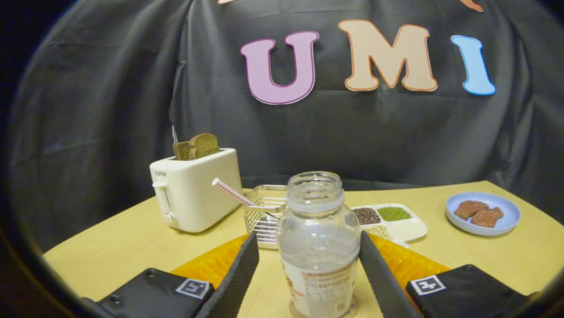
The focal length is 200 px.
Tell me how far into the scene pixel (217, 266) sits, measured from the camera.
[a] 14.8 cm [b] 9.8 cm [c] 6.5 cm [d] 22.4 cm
b
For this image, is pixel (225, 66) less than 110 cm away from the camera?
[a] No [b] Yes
b
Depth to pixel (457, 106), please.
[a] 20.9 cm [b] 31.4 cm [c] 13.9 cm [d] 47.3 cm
d
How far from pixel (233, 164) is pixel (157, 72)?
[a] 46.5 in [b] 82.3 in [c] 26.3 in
c
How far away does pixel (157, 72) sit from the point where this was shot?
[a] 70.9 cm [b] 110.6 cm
a
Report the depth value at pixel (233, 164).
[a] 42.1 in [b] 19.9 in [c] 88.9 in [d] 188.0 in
b
